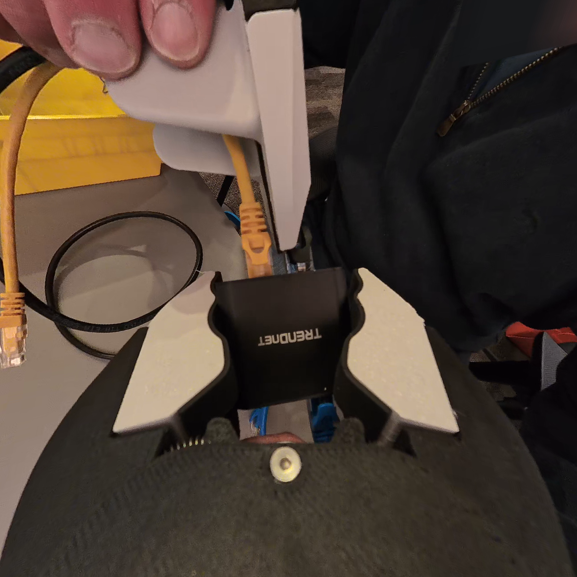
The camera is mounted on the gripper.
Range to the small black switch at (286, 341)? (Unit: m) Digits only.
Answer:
0.097
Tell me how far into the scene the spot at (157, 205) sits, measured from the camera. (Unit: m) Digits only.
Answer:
0.329
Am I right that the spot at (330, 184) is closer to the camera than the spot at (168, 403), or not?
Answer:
no
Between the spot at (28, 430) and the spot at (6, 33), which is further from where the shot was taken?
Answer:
spot at (28, 430)
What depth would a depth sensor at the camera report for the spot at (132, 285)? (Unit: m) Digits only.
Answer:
0.286
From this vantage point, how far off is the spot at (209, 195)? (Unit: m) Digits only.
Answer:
0.367
